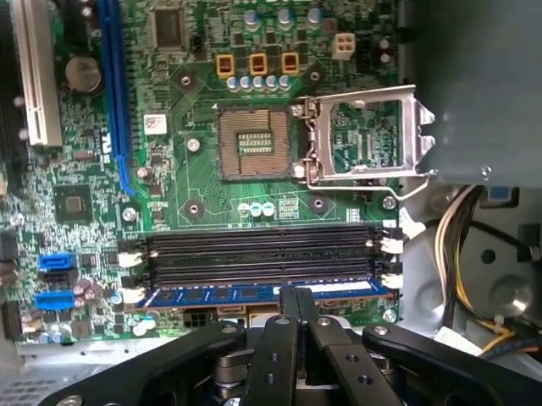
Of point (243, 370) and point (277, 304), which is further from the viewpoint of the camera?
point (277, 304)

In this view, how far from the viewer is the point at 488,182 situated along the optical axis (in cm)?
13.6

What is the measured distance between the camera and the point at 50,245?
0.660ft

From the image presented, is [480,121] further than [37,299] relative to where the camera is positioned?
No

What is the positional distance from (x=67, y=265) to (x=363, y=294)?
17.1 cm

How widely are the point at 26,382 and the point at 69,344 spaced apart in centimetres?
2.8

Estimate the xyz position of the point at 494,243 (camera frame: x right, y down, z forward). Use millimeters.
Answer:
(147, 24, 219)

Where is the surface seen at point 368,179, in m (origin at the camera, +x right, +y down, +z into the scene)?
(0.058, -0.016, 0.199)

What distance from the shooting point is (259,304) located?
18.3 cm

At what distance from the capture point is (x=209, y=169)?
19.9cm

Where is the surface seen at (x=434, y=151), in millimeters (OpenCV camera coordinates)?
(86, -29, 176)

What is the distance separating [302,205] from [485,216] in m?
0.12

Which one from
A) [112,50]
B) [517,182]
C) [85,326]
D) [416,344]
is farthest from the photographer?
[85,326]

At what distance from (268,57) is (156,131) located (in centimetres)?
7.8

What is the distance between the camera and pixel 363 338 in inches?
4.27

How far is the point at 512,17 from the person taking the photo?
119mm

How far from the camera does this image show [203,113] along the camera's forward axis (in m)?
0.20

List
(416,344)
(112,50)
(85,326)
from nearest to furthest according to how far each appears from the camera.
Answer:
(416,344), (112,50), (85,326)

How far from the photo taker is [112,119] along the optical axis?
0.19 meters

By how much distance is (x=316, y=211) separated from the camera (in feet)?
0.67

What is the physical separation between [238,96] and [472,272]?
0.19 m

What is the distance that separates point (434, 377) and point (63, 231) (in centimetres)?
20.6
